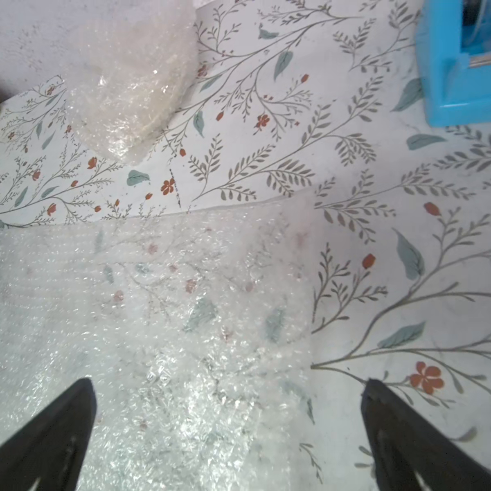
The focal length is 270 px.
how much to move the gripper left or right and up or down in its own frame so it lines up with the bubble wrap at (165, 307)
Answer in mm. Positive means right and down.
(-57, 67)
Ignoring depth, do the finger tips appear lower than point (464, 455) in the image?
no
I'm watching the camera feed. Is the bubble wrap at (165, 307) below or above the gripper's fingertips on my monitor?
above
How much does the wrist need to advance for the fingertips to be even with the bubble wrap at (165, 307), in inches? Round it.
5
